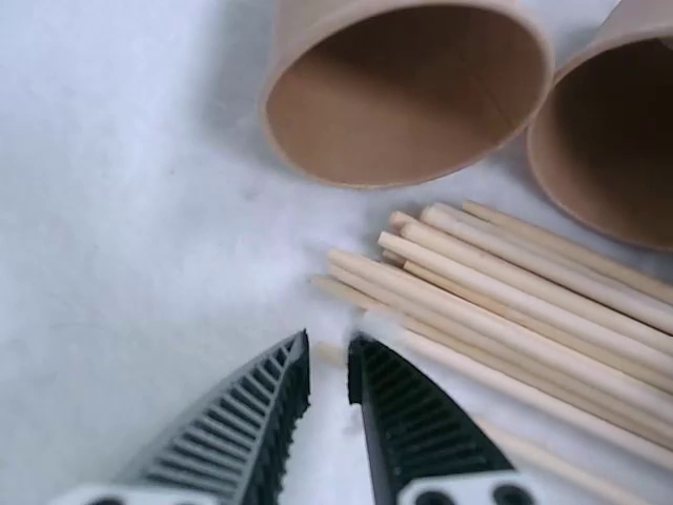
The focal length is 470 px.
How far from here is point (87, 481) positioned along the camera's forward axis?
0.13 metres

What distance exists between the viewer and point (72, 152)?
6.23 inches

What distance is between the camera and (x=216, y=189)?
6.15 inches

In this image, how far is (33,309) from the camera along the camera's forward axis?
0.476 ft

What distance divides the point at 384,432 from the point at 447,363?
4.8cm

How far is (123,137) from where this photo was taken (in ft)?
0.53

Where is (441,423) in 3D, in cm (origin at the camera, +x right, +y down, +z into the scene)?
(2.1, 3.4, 9.5)

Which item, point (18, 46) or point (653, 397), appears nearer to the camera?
point (653, 397)

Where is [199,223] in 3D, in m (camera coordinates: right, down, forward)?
(-0.044, -0.009, 0.153)

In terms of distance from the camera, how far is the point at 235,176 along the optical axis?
157 millimetres

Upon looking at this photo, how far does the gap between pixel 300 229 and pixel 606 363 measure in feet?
0.32

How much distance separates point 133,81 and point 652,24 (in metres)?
0.15

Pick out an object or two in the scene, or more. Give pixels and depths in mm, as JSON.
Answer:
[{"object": "chopsticks", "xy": [505, 305], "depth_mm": 140}]

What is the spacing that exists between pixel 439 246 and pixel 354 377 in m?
0.05

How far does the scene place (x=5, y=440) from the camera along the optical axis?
0.14 m

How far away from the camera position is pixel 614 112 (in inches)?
6.57
